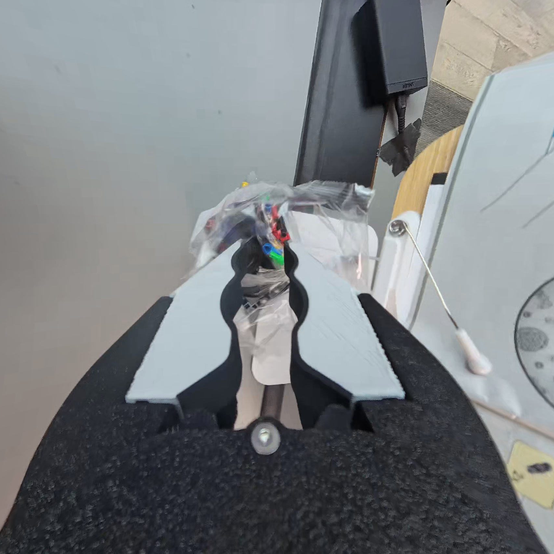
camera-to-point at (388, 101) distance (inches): 14
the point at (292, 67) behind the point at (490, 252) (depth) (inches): 5
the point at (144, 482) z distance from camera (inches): 2
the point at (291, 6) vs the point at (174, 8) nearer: point at (174, 8)
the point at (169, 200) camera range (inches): 10
